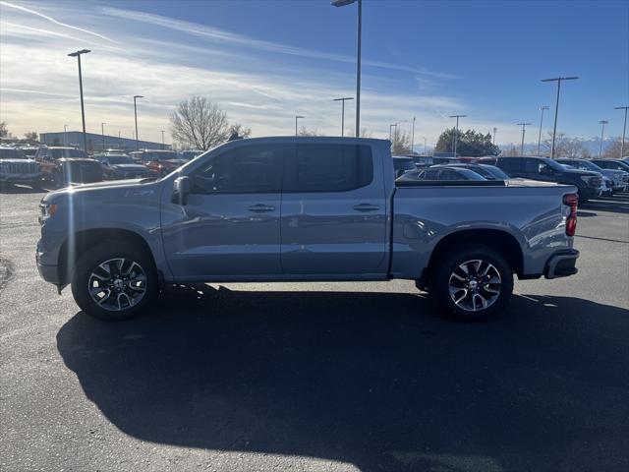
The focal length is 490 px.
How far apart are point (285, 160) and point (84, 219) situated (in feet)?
7.27

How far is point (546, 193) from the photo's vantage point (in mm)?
5367

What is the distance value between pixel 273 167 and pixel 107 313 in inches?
93.8

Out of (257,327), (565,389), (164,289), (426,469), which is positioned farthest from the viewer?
(164,289)

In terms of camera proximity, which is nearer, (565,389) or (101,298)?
(565,389)

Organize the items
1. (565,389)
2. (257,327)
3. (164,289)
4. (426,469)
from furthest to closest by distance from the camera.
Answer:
(164,289) > (257,327) > (565,389) > (426,469)

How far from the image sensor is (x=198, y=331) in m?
5.04

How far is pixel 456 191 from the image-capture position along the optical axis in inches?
205

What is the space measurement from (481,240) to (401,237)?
978 millimetres

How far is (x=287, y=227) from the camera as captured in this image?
5188 millimetres

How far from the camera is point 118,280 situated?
17.3ft

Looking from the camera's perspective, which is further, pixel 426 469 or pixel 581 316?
pixel 581 316

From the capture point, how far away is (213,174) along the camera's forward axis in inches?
206

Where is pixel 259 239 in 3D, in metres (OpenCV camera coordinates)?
(-0.58, 0.04, 5.21)

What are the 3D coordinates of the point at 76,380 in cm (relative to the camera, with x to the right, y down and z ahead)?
(-195, 118, 398)

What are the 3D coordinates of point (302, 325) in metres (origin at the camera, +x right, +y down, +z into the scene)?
(-0.13, 0.97, 5.25)

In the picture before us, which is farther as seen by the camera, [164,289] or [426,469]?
[164,289]

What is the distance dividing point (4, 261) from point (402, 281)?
6610 millimetres

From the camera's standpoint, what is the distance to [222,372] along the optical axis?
4121 millimetres

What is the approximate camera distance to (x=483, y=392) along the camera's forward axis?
12.4 feet

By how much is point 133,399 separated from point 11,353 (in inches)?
65.0

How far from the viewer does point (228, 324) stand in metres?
5.30

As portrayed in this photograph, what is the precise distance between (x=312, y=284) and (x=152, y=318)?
2.39 metres
